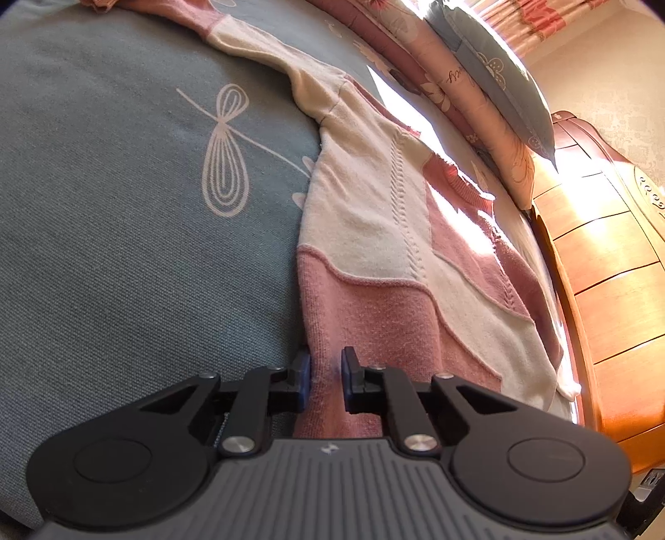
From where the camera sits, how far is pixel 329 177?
9.41 inches

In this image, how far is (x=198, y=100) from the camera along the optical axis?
0.613 ft

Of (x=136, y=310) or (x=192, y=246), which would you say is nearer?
(x=136, y=310)

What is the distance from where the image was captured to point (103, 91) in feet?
0.448

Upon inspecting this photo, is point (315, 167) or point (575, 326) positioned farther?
point (575, 326)

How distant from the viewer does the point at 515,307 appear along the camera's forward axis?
383 millimetres

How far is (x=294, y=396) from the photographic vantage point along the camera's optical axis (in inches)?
3.80

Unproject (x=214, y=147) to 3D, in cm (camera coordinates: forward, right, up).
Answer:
(18.2, -7.6, 8.8)

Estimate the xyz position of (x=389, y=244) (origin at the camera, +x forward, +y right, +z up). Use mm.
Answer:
(239, 47, 28)

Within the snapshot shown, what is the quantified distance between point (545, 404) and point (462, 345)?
22.8 centimetres

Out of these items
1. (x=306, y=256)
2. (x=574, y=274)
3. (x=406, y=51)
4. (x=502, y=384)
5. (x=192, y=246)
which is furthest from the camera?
(x=574, y=274)

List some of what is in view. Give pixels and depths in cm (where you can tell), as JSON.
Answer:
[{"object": "sweater", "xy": [374, 232], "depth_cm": 24.0}, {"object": "headboard", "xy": [602, 270]}]

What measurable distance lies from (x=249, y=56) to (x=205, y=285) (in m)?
0.235

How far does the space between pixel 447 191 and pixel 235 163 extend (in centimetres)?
35.0

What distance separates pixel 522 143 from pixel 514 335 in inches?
36.11

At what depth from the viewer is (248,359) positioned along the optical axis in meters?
0.146

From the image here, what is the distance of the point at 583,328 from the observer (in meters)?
0.731

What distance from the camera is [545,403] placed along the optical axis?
334 millimetres
